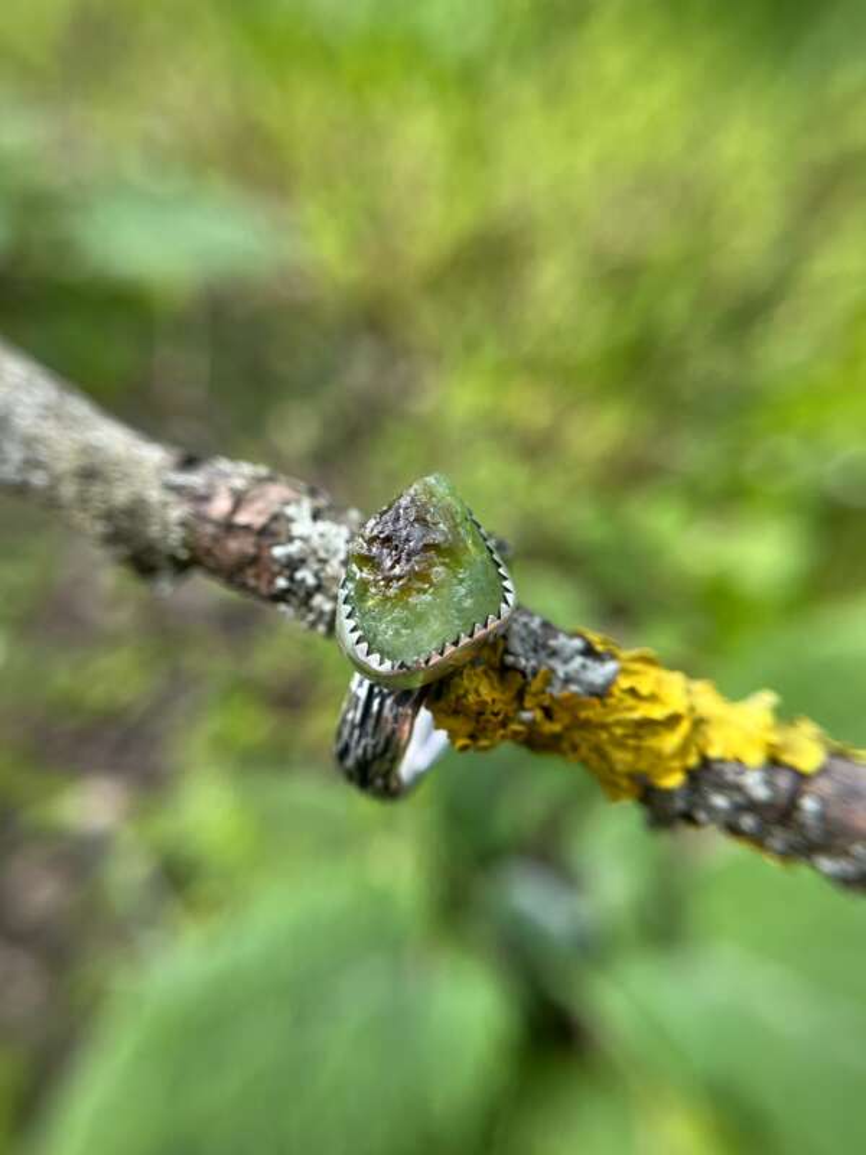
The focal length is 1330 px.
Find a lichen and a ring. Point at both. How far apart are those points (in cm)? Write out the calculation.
Lichen: pixel (624, 722), depth ≈ 11.4 cm
Ring: pixel (410, 627), depth ≈ 10.2 cm
Gap in the image plane ≈ 2.0 cm
Depth gap = 11.4 - 10.2 = 1.2 cm
Total distance = √(gap in the image plane² + depth gap²) = √(2.0² + 1.2²) = 2.3 cm
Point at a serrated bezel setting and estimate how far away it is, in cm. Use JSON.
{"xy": [435, 657], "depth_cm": 10.1}
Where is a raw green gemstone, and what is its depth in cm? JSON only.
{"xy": [420, 573], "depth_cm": 10.4}
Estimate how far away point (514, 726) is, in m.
0.112
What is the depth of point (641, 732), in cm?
11.4
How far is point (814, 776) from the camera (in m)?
0.115
